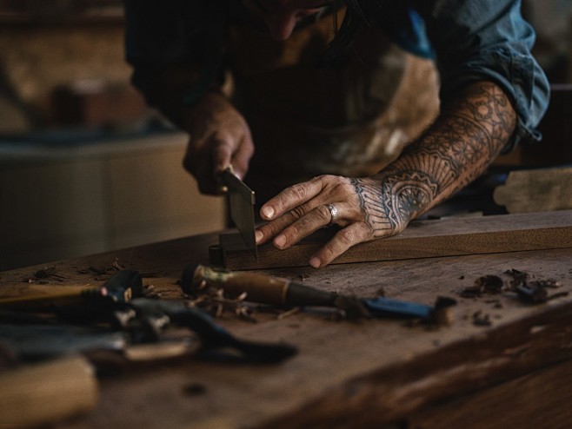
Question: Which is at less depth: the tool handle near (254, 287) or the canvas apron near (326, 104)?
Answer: The tool handle sits closer.

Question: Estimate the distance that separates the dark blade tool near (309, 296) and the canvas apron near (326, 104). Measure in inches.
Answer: The distance is about 25.4 in.

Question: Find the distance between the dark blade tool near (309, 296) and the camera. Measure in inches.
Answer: 41.5 in from the camera.

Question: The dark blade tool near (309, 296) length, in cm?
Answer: It's 24.5 cm long.

